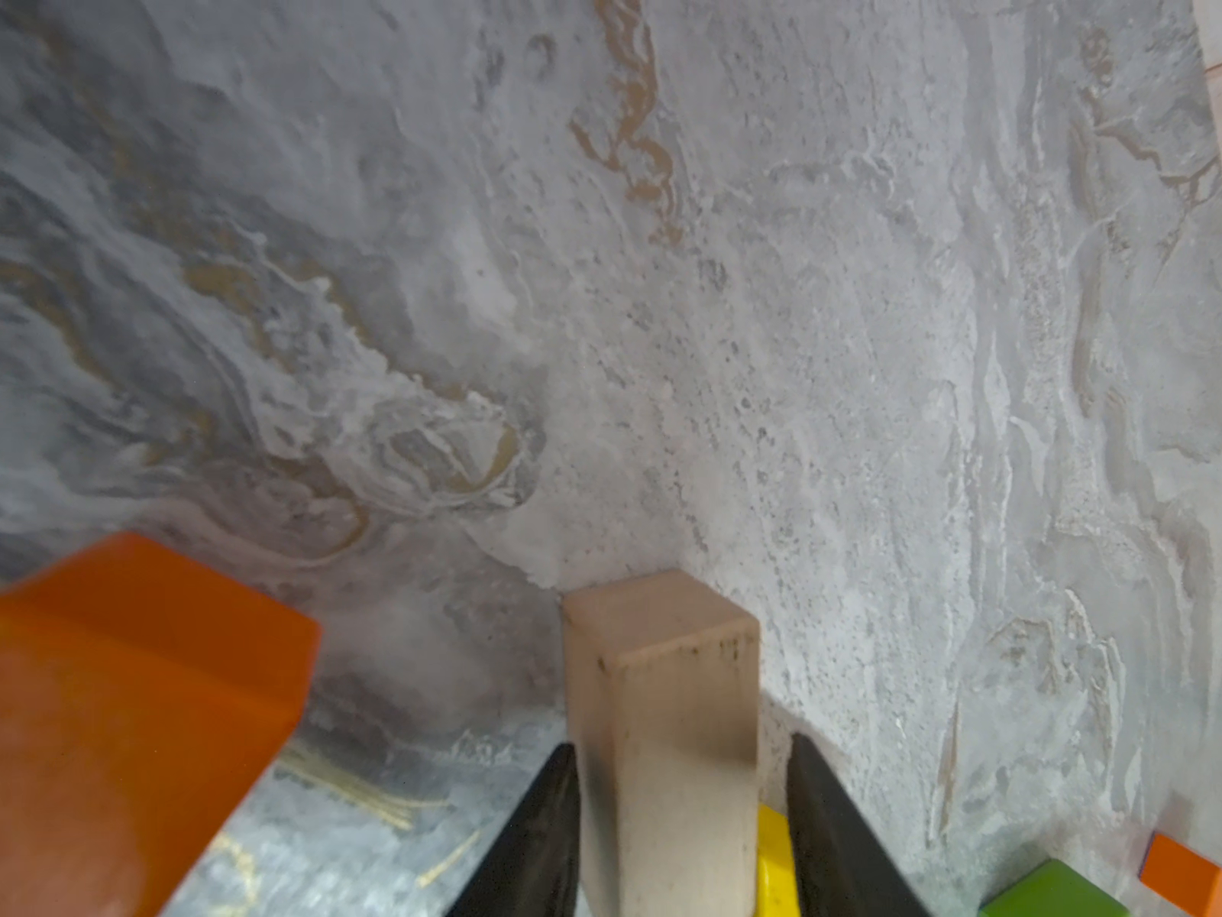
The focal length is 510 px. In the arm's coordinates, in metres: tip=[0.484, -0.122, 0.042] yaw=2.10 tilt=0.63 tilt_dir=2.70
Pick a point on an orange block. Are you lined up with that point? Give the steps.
Orange block: pixel (124, 700)
Going straight down, the gripper lands at: (683, 759)
Offset right in the image ≈ -0.070 m
Offset up in the image ≈ 0.033 m
Image right, in the arm's axes = (cos(yaw), sin(yaw)) = (cos(2.10), sin(2.10)) = (-0.505, 0.863)
Image up, in the arm's axes = (-sin(yaw), cos(yaw)) = (-0.863, -0.505)
Move = offset right × image right + offset up × image up = -0.070 × (-0.505, 0.863) + 0.033 × (-0.863, -0.505) = (0.007, -0.077) m
Target = tip + move = (0.484, -0.122) + (0.007, -0.077) = (0.491, -0.199) m
Distance to move = √(0.007² + (-0.077)²) = 0.077 m
Lined up (within 0.02 m)? 0.077 ≥ 0.02, so no
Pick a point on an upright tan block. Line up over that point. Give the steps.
Upright tan block: pixel (663, 675)
Going straight down, the gripper lands at: (683, 759)
Offset right in the image ≈ -0.007 m
Offset up in the image ≈ 0.019 m
Image right, in the arm's axes = (cos(yaw), sin(yaw)) = (cos(2.10), sin(2.10)) = (-0.505, 0.863)
Image up, in the arm's axes = (-sin(yaw), cos(yaw)) = (-0.863, -0.505)
Move = offset right × image right + offset up × image up = -0.007 × (-0.505, 0.863) + 0.019 × (-0.863, -0.505) = (-0.013, -0.016) m
Target = tip + move = (0.484, -0.122) + (-0.013, -0.016) = (0.471, -0.138) m
Distance to move = √((-0.013)² + (-0.016)²) = 0.021 m
Lined up before moving (within 0.02 m)? 0.021 ≥ 0.02, so no
